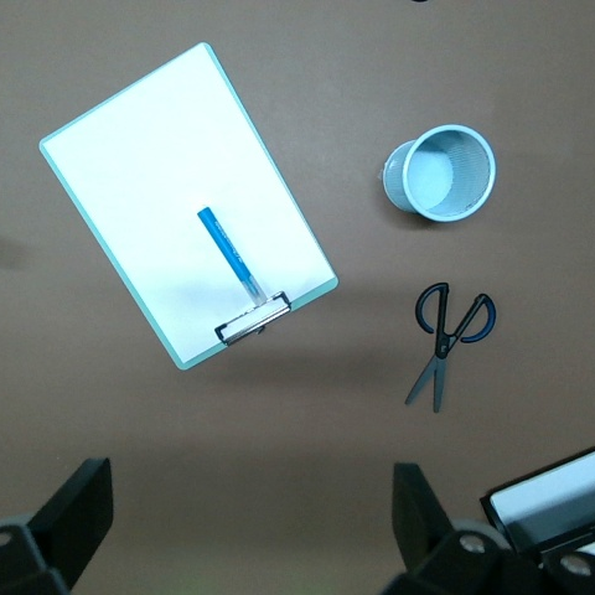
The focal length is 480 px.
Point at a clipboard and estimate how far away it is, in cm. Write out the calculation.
Location: (170, 148)
Edge pixels: (121, 92), (261, 329)
Size in the image = sqrt((261 - 121)**2 + (329 - 92)**2) = 275 px
Actual size ~ 30.9 cm
Distance = focal length * actual size / size in the image = 480 * 30.9 / 275 = 53.9 cm
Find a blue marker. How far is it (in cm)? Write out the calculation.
Location: (206, 216)
Edge pixels: (202, 209), (262, 304)
Size in the image = sqrt((262 - 202)**2 + (304 - 209)**2) = 112 px
Actual size ~ 13.0 cm
Distance = focal length * actual size / size in the image = 480 * 13.0 / 112 = 55.7 cm
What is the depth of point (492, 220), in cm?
56.0
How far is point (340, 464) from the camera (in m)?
0.614
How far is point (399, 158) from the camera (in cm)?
48.6
